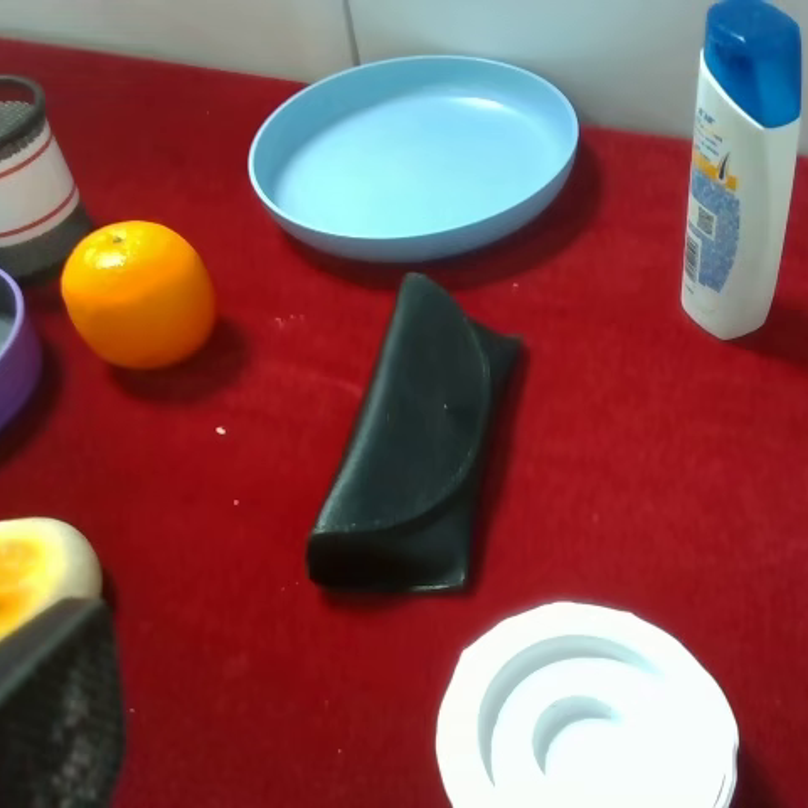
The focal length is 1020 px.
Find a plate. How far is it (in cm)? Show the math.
Pixel: (418, 159)
Endpoints: (249, 171), (577, 147)
Apparent span = sqrt((577 - 249)^2 + (171 - 147)^2) = 329 px
Real span ≈ 20.4 cm
Distance = focal length * real span / apparent span = 1020 * 20.4 / 329 = 63.2 cm
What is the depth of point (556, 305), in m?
0.575
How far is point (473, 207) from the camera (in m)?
0.639
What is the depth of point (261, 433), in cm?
52.7
